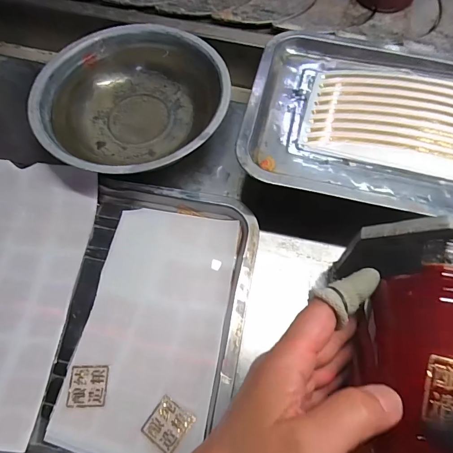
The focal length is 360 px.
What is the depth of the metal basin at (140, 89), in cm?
39.5
